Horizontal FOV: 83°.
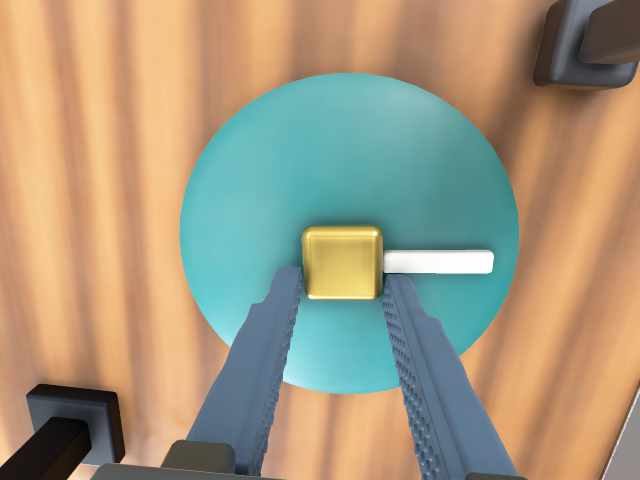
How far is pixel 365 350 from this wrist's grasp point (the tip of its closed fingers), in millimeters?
39

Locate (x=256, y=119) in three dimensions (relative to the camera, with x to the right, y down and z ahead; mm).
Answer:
(-27, -51, 152)

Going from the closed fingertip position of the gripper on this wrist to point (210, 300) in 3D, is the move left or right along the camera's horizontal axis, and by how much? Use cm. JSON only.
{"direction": "left", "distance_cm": 6.5}

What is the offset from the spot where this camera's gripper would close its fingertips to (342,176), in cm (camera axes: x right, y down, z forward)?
(-0.1, -4.9, -1.1)

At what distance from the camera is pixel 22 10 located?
0.600ft

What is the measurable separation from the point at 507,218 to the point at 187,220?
145mm

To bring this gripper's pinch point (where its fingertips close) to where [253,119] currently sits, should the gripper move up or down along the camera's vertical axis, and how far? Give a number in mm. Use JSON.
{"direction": "up", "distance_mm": 73}

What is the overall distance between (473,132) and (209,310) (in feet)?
0.486

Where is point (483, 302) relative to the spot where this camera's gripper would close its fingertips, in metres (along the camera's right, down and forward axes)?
(0.066, 0.008, 0.002)

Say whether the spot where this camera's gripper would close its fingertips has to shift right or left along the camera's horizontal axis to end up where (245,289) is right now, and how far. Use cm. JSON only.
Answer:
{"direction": "left", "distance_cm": 4.7}

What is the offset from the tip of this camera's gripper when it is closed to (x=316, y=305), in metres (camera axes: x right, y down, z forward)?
(-0.012, 0.010, 0.010)

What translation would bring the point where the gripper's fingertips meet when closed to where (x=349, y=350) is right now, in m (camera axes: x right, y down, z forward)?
(0.005, 0.034, 0.016)

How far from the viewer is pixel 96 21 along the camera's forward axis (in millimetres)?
182

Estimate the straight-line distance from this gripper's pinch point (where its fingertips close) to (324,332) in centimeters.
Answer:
2.9

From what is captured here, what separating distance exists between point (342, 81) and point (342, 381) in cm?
14.5

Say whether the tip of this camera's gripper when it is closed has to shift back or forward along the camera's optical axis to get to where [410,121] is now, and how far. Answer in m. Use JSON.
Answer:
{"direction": "back", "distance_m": 0.020}

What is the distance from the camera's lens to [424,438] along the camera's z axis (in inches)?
3.37

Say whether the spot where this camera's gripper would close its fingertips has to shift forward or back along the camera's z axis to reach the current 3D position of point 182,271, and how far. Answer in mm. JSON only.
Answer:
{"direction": "forward", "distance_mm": 55}

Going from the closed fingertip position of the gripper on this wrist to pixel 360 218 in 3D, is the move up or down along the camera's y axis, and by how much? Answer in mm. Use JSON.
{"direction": "up", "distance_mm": 31}

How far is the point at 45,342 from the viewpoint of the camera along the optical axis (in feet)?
0.809
